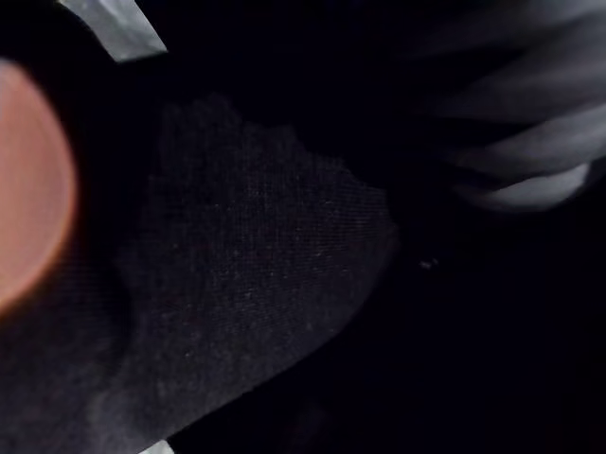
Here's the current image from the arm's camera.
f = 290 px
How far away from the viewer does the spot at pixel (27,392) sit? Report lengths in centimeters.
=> 7.0cm from the camera.
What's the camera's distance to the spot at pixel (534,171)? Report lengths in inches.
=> About 2.6in from the camera.
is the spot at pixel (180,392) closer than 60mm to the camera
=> no
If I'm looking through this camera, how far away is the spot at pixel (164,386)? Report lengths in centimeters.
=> 8.2cm from the camera.
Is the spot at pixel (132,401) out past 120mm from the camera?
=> no
